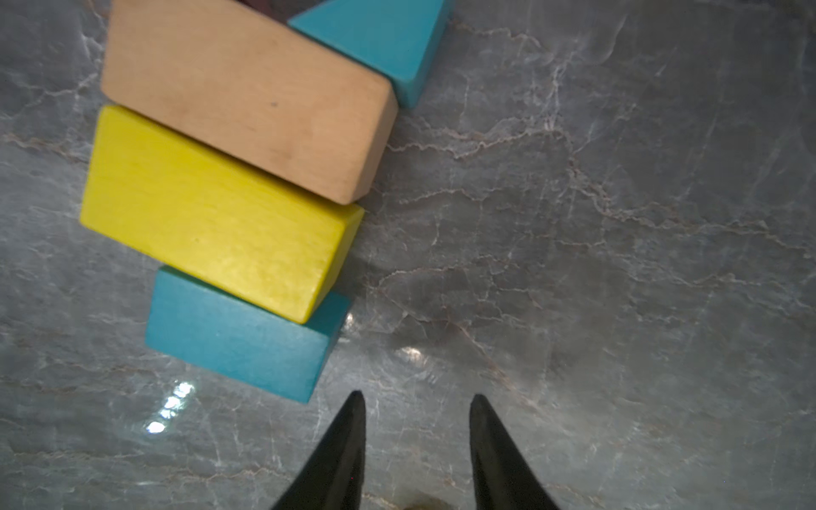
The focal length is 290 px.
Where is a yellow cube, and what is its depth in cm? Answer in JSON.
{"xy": [179, 200], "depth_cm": 7.0}
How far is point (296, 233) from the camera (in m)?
0.072
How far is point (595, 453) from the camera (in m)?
0.125
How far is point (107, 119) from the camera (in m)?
0.066
